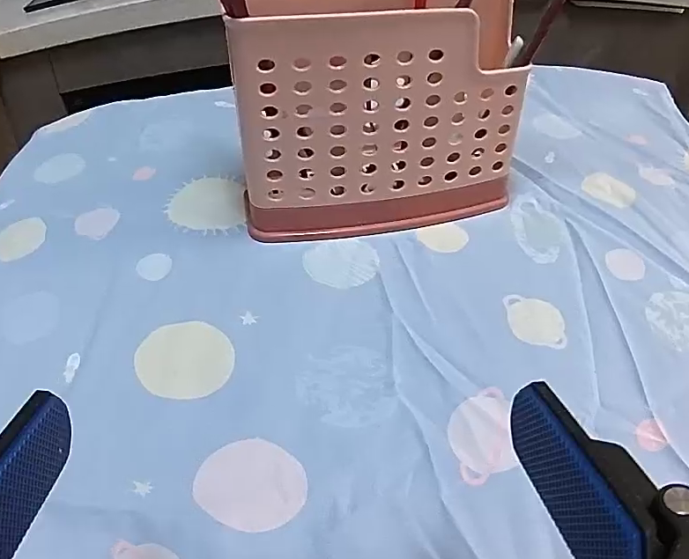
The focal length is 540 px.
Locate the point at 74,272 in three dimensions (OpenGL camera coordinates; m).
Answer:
(-0.174, 0.002, -0.321)

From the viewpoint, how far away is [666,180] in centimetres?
39.8

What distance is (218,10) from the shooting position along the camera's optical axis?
2.196 ft

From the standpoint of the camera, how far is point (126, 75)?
0.713m

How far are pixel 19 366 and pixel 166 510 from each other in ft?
0.417

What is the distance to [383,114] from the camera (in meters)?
0.299

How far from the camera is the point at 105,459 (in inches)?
9.00

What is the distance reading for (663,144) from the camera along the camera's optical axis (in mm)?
446

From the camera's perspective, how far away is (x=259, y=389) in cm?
26.3

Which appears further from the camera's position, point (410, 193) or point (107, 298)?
point (410, 193)

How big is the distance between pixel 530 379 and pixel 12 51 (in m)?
0.774

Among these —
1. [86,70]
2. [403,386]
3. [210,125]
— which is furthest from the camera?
[86,70]

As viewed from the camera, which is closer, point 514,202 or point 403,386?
point 403,386

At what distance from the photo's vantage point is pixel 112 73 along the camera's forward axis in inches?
27.70

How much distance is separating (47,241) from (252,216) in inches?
5.97

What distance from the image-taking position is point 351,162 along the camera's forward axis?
31.8 cm

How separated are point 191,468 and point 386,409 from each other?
95mm

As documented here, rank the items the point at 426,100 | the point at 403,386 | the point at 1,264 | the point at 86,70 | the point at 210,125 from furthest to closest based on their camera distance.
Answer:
1. the point at 86,70
2. the point at 210,125
3. the point at 1,264
4. the point at 426,100
5. the point at 403,386

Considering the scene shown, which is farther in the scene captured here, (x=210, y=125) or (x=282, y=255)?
(x=210, y=125)

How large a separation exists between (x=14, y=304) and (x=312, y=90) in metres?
0.227

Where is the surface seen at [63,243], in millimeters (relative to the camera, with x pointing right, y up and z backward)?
(-195, 23, -342)

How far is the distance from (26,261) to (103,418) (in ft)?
0.504

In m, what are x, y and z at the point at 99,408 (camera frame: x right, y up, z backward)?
(-0.122, -0.067, -0.250)
